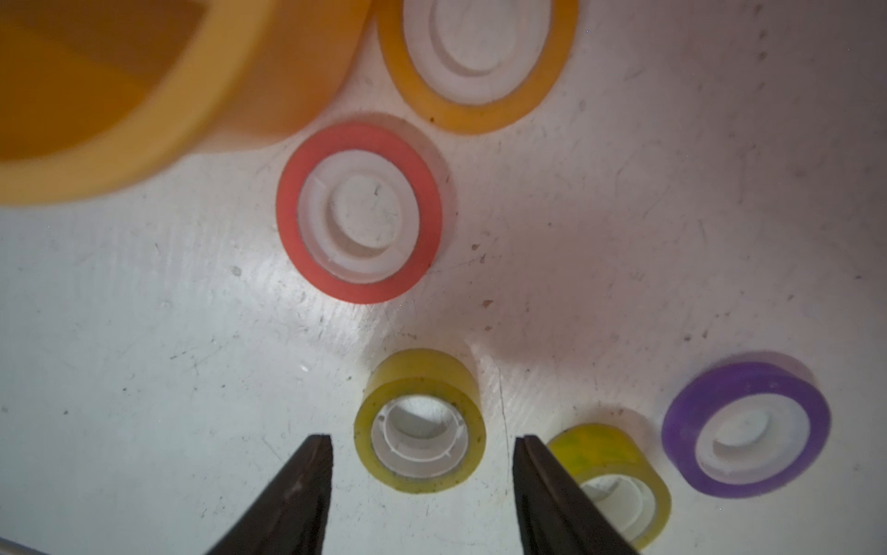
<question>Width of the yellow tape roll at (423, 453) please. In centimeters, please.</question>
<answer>4.5 centimeters.</answer>
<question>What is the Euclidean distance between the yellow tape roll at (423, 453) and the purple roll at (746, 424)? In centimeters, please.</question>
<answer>13.4 centimeters.</answer>
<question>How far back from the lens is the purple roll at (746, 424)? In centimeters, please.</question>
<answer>12.8 centimeters.</answer>
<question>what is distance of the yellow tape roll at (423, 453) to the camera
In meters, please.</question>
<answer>0.124 meters.</answer>
